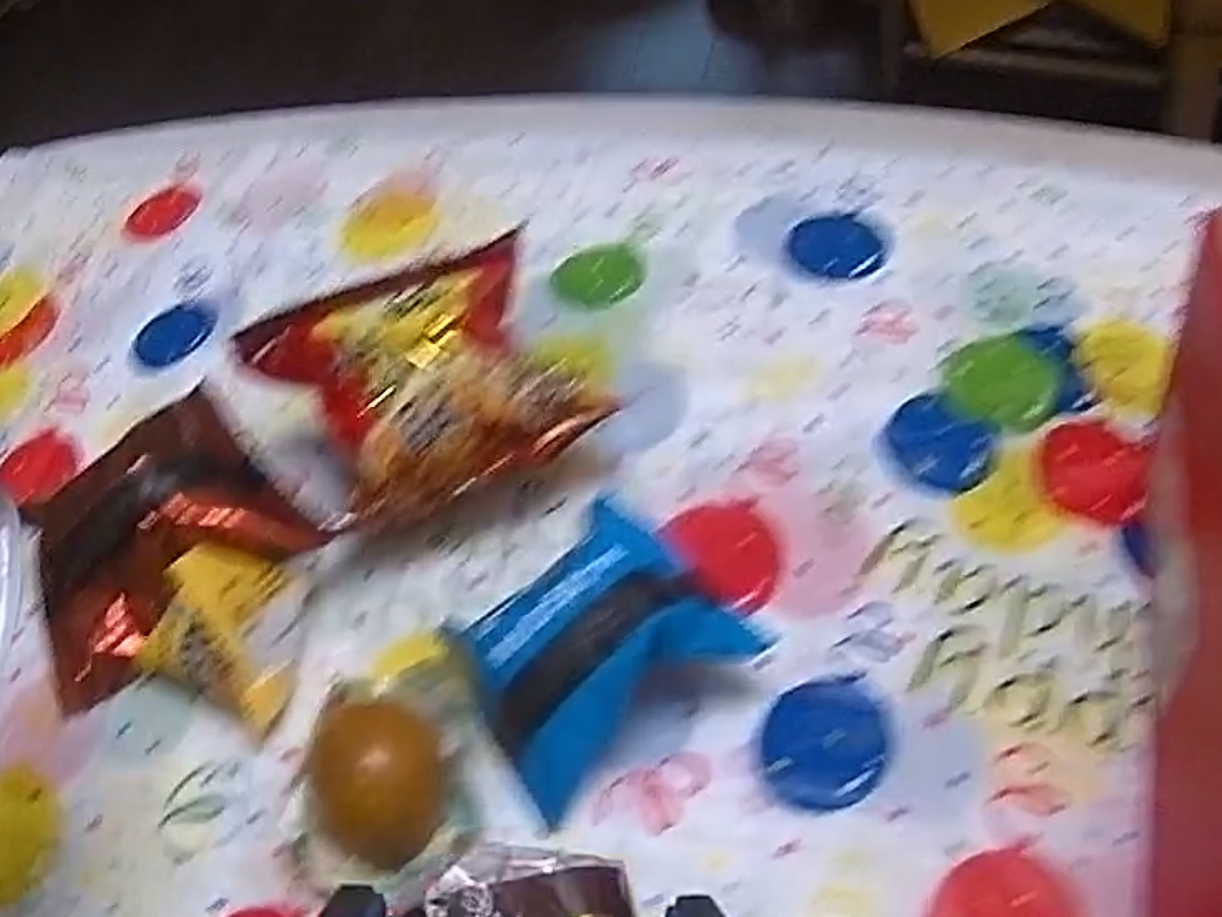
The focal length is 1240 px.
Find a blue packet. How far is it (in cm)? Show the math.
Position in the image: (596, 643)
Edges: (491, 731), (688, 569)
Apparent size = sqrt((688 - 491)^2 + (731 - 569)^2) = 255 px
True size: about 6.9 cm
Depth = focal length * true size / apparent size = 1240 * 6.9 / 255 = 33.6 cm
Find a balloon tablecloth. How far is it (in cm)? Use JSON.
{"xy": [889, 328], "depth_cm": 44.3}
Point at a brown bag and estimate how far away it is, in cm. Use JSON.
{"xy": [133, 535], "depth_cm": 37.0}
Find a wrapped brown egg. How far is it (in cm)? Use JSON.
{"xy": [376, 769], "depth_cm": 32.0}
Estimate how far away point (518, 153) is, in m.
0.556
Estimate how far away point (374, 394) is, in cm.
37.3
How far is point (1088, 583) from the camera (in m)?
0.357
